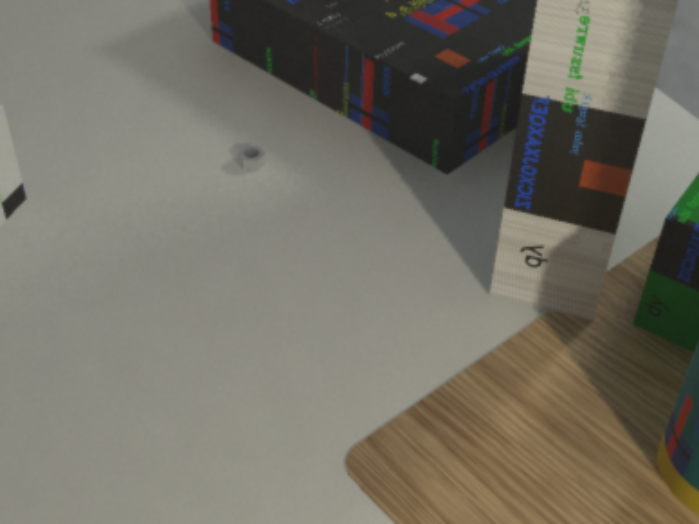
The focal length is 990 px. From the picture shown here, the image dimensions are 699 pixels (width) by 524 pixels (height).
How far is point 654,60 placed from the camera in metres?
0.440

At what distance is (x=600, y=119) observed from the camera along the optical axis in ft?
1.538

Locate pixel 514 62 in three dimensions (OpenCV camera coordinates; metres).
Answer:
(0.107, -0.130, 0.642)

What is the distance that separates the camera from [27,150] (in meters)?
0.660

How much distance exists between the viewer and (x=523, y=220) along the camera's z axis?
52.4 centimetres

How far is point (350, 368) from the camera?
0.528 metres

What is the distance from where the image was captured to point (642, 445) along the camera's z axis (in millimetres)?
494

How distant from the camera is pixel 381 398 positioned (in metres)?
0.513

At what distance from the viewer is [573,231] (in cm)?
51.8

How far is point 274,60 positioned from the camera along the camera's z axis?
72.0 centimetres

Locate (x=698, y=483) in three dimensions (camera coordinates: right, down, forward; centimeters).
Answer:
(15.9, 10.1, 45.5)

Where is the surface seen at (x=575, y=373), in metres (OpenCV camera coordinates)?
(0.120, 0.059, 0.527)
